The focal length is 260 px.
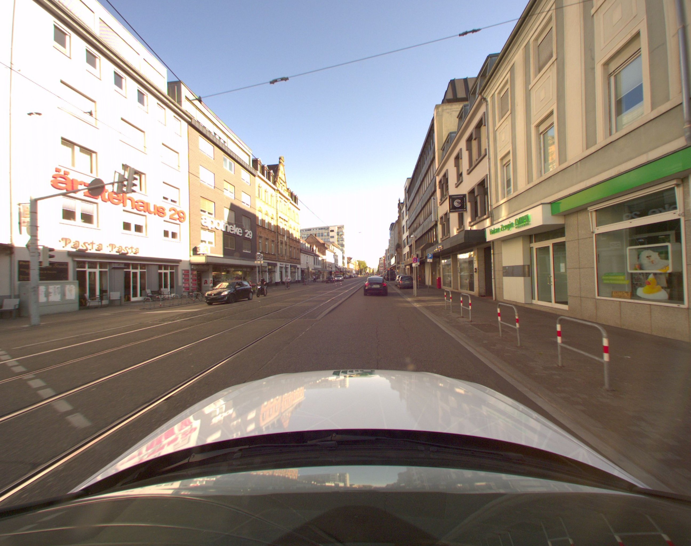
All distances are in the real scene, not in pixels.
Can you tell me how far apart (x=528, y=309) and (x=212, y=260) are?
2443 cm

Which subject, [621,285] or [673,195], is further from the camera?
[621,285]

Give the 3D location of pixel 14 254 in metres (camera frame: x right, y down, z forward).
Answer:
(-15.61, -0.77, 12.02)

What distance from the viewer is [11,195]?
39.7 ft

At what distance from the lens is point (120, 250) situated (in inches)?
672

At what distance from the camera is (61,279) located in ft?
45.8

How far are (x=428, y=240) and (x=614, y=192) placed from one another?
25141mm

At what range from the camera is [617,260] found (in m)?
7.30

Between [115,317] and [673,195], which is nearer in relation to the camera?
[673,195]

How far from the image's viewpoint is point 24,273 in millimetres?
12570

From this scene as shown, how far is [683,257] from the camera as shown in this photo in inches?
205

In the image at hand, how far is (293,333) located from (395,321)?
3.55 m

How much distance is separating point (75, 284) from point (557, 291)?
2392 cm

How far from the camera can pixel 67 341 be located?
22.2 ft

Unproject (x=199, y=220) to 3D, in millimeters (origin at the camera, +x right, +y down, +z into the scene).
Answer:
(-14429, -4850, 24765)

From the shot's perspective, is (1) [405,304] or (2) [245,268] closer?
(1) [405,304]

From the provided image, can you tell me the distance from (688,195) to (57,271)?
78.3 feet

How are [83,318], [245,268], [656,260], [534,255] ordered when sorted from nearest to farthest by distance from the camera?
[656,260], [534,255], [83,318], [245,268]

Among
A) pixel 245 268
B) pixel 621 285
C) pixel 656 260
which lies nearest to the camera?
pixel 656 260

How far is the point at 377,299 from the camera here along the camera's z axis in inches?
682

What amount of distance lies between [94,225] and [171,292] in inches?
301

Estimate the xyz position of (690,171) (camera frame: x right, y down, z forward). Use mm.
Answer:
(6401, -1864, 4862)

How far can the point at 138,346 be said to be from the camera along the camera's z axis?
6.05 meters
